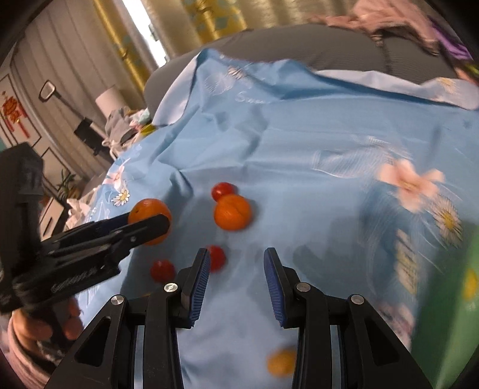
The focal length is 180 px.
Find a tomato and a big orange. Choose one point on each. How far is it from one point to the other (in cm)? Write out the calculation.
Tomato: pixel (220, 189), depth ≈ 22.8 cm
Big orange: pixel (233, 214), depth ≈ 18.7 cm
Difference across the image ≈ 3.3 cm
Depth difference = 22.8 - 18.7 = 4.1 cm
Straight-line distance = √(difference across the image² + depth difference²) = √(3.3² + 4.1²) = 5.3 cm
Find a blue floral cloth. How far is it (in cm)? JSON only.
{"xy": [359, 181], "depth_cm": 17.3}
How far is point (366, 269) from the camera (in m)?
0.13
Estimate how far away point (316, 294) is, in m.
0.07
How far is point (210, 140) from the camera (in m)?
0.34
